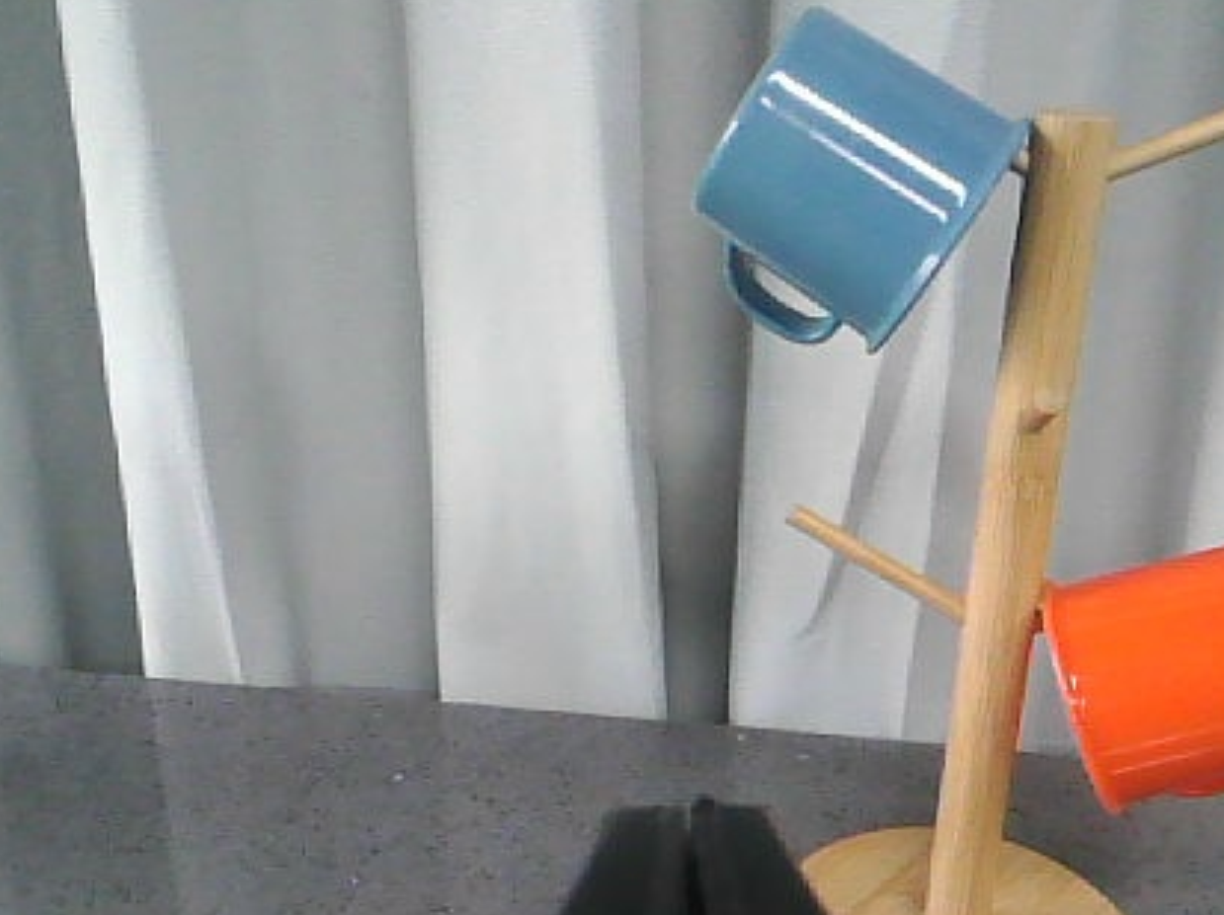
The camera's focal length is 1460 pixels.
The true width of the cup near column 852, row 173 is sixty-six millimetres.
